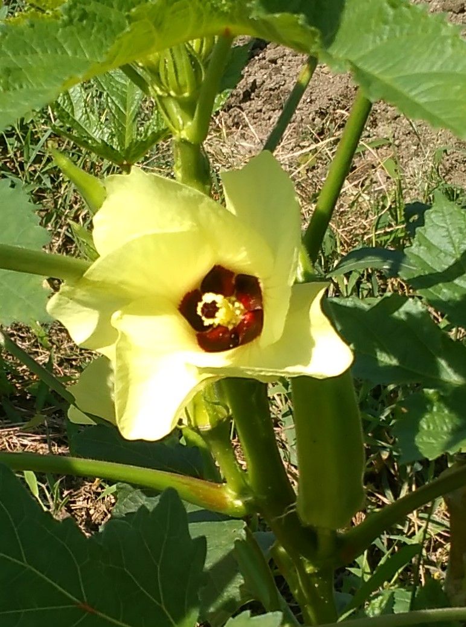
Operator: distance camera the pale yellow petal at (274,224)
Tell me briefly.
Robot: 48.3 cm from the camera.
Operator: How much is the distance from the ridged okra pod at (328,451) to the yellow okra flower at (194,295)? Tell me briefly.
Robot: Roughly 8.6 cm in a straight line.
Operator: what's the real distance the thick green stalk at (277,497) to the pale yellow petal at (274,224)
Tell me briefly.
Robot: ~15.3 cm
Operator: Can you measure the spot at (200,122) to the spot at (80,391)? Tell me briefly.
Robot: Just about 12.5 cm.
